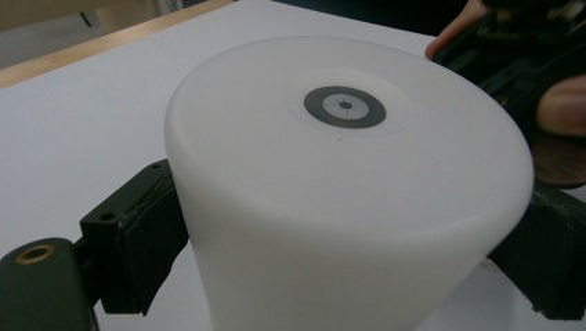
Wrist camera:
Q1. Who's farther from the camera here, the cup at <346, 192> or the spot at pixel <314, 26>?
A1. The spot at pixel <314, 26> is the more distant one.

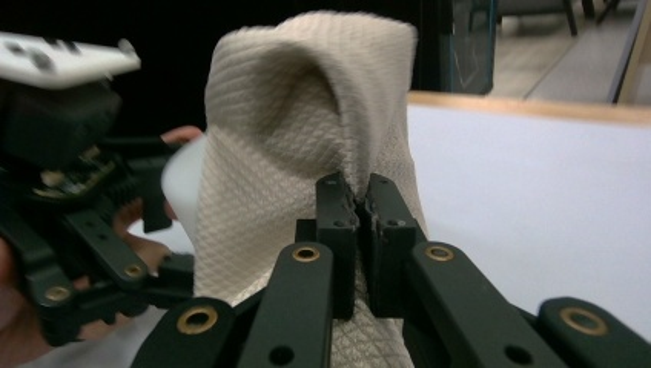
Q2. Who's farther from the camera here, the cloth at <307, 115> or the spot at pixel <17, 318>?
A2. The spot at pixel <17, 318> is the more distant one.

